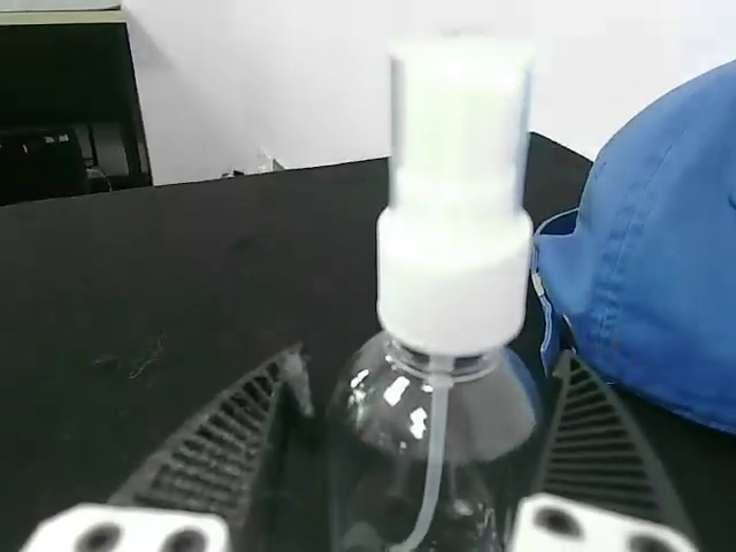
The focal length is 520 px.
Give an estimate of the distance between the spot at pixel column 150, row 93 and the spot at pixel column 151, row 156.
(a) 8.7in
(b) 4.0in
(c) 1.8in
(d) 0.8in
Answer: a
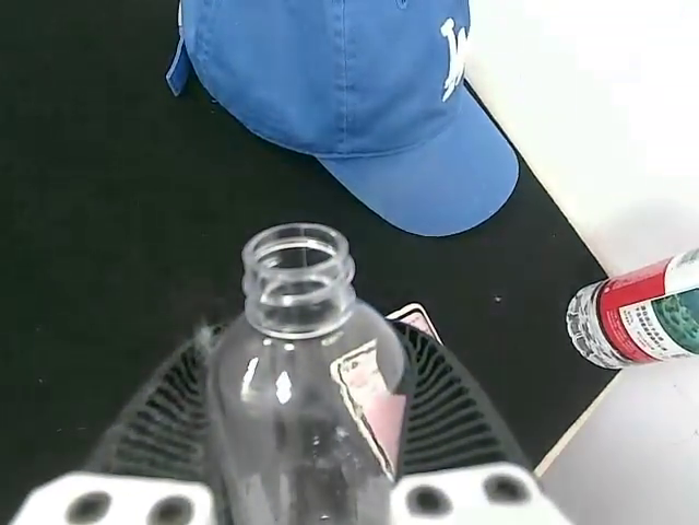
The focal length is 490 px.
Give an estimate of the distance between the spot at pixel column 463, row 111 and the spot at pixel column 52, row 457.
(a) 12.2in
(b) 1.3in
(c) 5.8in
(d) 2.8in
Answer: a
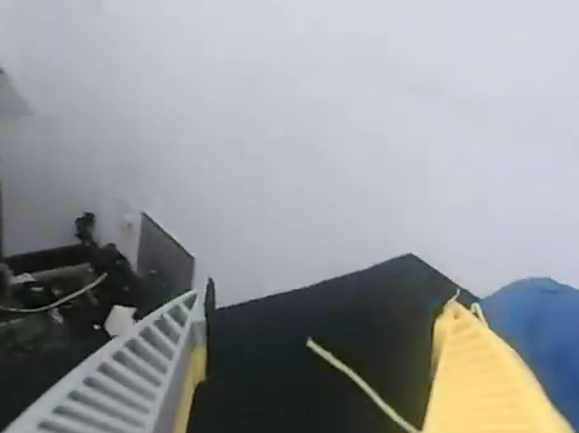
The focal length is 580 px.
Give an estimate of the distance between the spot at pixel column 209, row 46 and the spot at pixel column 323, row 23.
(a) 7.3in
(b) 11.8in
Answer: b
